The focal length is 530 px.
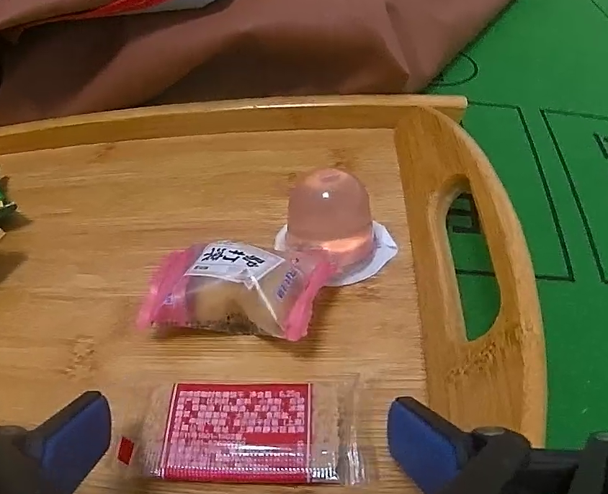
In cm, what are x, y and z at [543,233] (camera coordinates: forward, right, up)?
(24.7, 11.8, 0.7)

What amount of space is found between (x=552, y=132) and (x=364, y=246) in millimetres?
180

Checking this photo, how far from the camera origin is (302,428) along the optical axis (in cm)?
16.3

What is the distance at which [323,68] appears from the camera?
286 millimetres

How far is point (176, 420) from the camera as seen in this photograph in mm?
166

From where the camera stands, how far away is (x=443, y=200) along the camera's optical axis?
235mm

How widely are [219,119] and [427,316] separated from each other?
16.9 centimetres

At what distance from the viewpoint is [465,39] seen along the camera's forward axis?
0.391m

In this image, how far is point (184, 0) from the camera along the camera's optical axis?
0.270 meters

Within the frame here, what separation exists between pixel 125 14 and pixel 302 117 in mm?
121

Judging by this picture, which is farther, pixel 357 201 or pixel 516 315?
pixel 357 201

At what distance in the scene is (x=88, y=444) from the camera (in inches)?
4.21

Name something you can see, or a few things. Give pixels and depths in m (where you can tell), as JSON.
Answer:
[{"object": "pink-wrapped pastry", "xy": [238, 291], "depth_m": 0.187}, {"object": "pink jelly cup", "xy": [331, 219], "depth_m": 0.210}, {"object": "red-labelled clear packet", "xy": [245, 435]}, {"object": "wooden tray", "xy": [130, 129], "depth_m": 0.304}]

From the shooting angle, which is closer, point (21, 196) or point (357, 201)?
point (357, 201)

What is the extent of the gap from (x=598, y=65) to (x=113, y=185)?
0.390 metres

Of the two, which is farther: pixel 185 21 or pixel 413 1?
pixel 413 1

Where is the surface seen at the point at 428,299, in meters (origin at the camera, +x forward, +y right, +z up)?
(0.203, 0.048, -0.020)

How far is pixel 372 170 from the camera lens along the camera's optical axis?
271 millimetres
